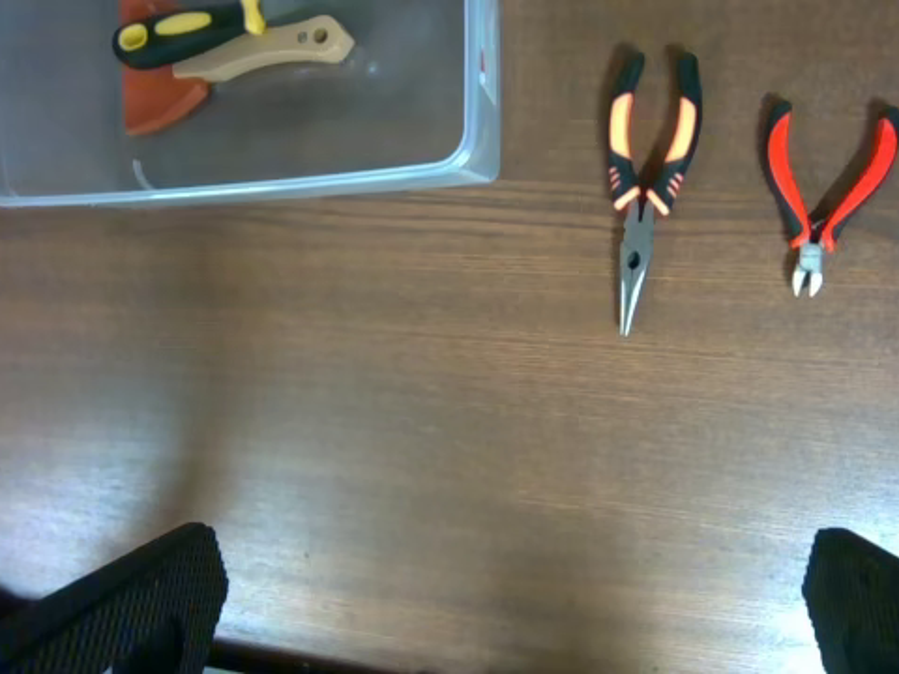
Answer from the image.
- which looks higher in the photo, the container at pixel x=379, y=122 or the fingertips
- the container at pixel x=379, y=122
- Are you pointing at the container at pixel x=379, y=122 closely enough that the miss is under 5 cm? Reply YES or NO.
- NO
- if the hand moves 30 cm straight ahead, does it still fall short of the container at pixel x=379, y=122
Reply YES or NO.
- YES
